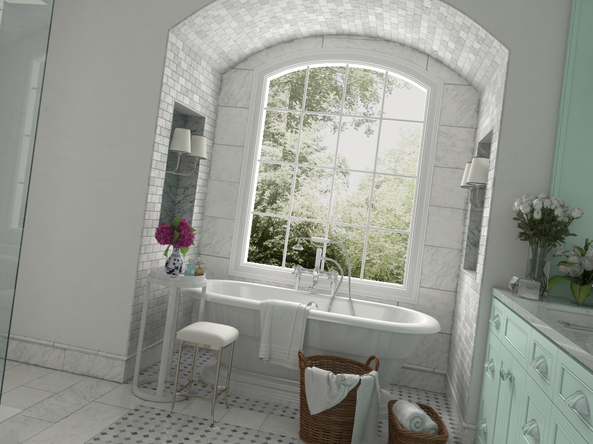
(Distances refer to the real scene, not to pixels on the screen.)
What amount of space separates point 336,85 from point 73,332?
24.2 ft

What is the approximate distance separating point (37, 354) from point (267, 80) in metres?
3.17

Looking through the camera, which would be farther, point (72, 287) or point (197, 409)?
point (72, 287)

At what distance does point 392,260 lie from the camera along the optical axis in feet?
32.0

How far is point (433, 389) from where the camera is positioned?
464 centimetres

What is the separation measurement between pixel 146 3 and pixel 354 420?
342cm

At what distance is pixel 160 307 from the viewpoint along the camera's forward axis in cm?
441

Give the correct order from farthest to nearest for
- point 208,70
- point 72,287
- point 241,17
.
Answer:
point 208,70
point 241,17
point 72,287

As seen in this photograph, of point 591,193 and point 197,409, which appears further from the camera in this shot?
point 197,409

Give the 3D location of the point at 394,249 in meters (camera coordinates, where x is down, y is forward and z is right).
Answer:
(0.93, 9.76, 1.86)

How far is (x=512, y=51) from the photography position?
348 centimetres

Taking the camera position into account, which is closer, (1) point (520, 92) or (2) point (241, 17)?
(1) point (520, 92)

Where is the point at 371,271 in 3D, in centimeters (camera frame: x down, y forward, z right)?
(136, 982, 144)

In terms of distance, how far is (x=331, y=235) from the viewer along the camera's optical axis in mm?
9992

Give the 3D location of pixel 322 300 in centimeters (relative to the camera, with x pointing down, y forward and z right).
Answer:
(89, 458, 24)

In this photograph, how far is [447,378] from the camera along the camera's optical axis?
460cm

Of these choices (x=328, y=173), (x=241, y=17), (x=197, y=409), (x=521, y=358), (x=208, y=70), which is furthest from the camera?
(x=328, y=173)

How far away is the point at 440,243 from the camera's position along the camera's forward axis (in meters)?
4.68

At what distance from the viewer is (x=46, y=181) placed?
412 cm

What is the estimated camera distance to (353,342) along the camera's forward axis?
12.4 feet

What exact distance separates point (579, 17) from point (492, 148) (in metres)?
0.99

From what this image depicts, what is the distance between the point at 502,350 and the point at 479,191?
69.2 inches

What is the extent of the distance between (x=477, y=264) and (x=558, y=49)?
61.4 inches
